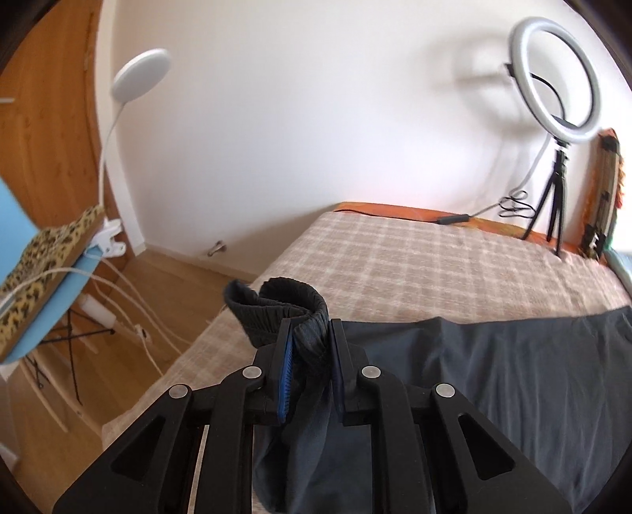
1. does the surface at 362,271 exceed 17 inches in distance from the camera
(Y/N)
N
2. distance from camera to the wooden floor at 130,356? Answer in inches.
23.8 inches
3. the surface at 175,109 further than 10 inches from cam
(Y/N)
Y
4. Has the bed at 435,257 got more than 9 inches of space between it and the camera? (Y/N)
Y
